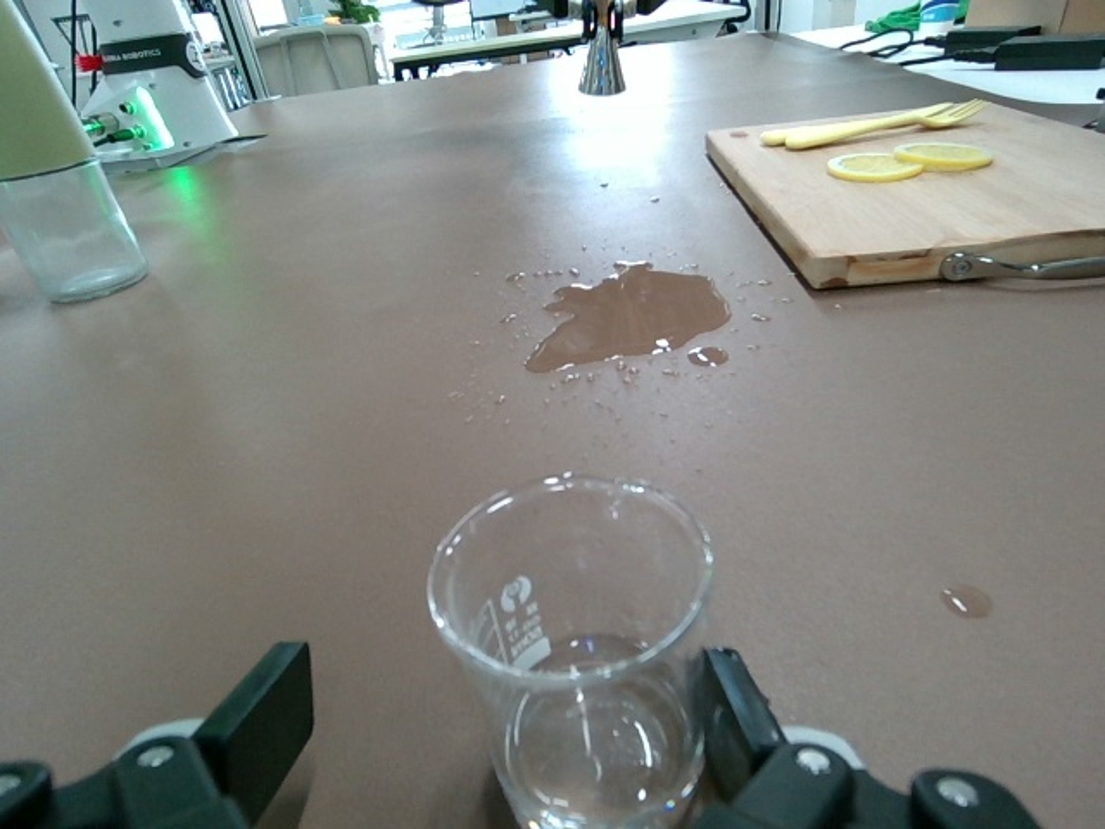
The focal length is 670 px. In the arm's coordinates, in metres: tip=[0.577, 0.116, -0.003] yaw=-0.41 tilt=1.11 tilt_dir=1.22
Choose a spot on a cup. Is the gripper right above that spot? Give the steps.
Cup: at (574, 646)
Going straight down, the gripper lands at: (518, 682)
Offset right in the picture ≈ 0.014 m
Offset up in the picture ≈ 0.010 m
Picture right, in the arm's axes = (cos(yaw), sin(yaw)) = (cos(-0.41), sin(-0.41)) = (0.917, -0.399)
Picture up, in the arm's axes = (-sin(yaw), cos(yaw)) = (0.399, 0.917)
Move = offset right * picture right + offset up * picture up = 0.014 * (0.917, -0.399) + 0.010 * (0.399, 0.917) = (0.017, 0.004) m
New position = tip + move = (0.577, 0.116) + (0.017, 0.004) = (0.594, 0.120) m
Distance to move = sqrt(0.017^2 + 0.004^2) = 0.017 m
Lined up (within 0.02 m)? 0.017 < 0.02, so yes
